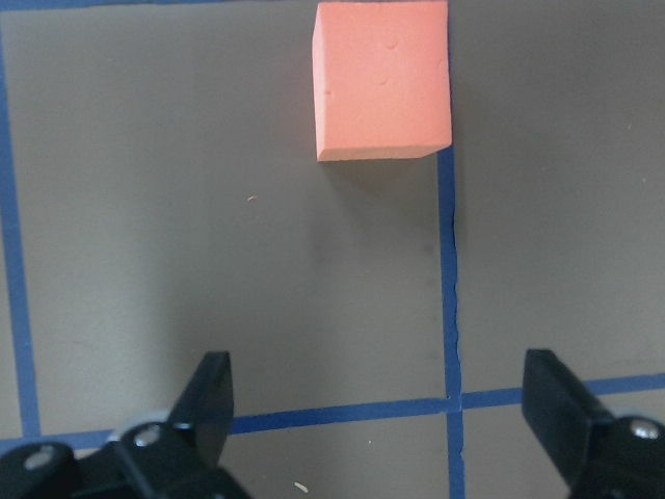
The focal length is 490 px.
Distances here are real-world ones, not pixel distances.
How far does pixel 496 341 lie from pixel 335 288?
10.5 cm

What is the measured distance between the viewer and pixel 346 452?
29.5 centimetres

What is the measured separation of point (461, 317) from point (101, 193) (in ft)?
0.72

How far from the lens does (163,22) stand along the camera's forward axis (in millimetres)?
268

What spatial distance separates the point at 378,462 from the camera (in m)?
0.30

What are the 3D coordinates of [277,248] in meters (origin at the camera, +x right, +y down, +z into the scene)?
(-0.037, 0.001, 0.282)

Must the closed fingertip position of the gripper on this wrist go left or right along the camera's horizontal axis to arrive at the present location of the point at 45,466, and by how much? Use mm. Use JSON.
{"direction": "left", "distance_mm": 67}

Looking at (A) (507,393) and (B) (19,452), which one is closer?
(B) (19,452)

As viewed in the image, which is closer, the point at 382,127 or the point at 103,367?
the point at 382,127

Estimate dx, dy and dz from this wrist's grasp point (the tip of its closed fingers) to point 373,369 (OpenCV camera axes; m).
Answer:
(0.008, 0.035, 0.133)

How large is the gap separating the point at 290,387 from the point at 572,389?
7.74 inches

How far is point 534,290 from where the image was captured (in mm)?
298

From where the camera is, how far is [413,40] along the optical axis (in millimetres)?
218

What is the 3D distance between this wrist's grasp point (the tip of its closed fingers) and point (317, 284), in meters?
0.13

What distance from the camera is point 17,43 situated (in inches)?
10.32

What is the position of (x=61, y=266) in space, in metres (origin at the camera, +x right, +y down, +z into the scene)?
(-0.157, 0.011, 0.273)

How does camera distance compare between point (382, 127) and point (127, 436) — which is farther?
point (382, 127)

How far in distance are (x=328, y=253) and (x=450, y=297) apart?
78 mm

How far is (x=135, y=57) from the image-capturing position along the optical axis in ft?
0.88

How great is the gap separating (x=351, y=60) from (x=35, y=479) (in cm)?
19.0

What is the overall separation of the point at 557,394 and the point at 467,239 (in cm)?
17.7

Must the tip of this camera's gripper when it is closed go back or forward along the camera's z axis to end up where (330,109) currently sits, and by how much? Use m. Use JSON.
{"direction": "forward", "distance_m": 0.059}

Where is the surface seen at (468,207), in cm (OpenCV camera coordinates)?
(7.6, -2.4, 29.0)

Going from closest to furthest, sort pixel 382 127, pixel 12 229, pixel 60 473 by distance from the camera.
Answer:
pixel 60 473, pixel 382 127, pixel 12 229

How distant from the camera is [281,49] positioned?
0.27 meters

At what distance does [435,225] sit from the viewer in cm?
29.0

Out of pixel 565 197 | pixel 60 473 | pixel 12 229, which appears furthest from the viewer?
pixel 565 197
